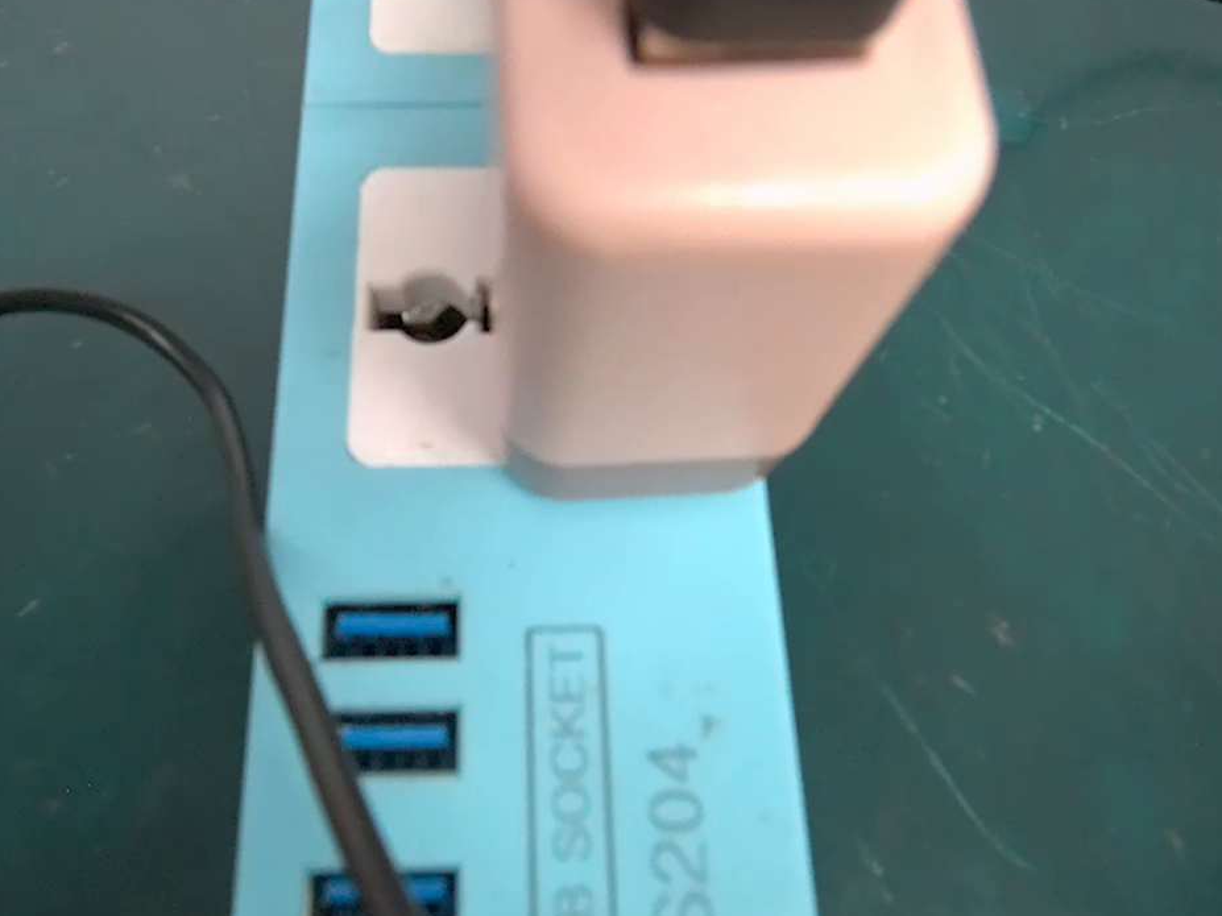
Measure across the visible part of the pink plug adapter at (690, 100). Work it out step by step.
Actual span ≈ 3.0 cm
Opposite edges: (498, 104), (986, 96)
Span in pixels = √((986 - 498)² + (104 - 96)²) = 488 px
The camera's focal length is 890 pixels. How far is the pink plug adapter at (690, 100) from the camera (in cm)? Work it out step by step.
Distance = focal length · actual span / span in pixels = 890 · 3.0 / 488 = 5.5 cm
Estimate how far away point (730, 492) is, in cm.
8.3
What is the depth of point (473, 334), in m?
0.089
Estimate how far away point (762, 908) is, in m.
0.072
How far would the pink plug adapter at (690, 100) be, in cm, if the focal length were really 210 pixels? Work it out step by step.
Distance = focal length · actual span / span in pixels = 210 · 3.0 / 488 = 1.3 cm
